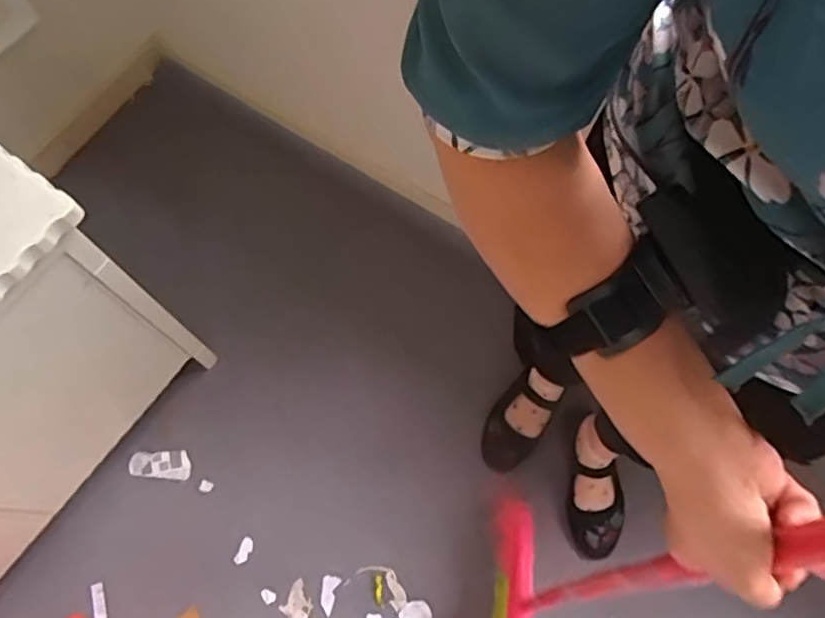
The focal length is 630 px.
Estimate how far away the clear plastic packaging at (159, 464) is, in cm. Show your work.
Opposite edges: (128, 466), (191, 466)
True size ≈ 12.2 cm
Apparent size = 191 − 128 = 63 px
Distance from the camera = focal length × true size ÷ apparent size = 630 × 12.2 ÷ 63 = 122.0 cm
